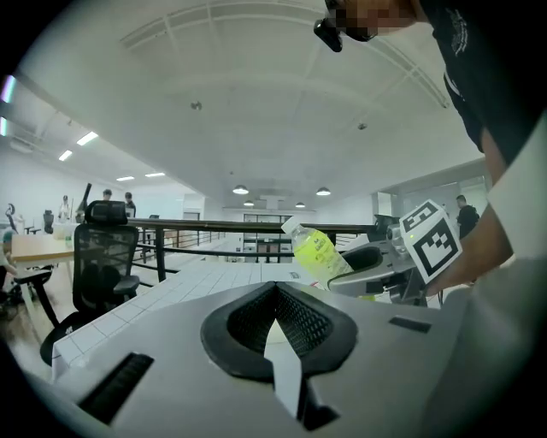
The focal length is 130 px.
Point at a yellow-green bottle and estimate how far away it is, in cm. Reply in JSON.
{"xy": [314, 250], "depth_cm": 17.9}
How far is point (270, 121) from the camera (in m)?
2.657
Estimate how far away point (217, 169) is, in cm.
461.5
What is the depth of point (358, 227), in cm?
96.6
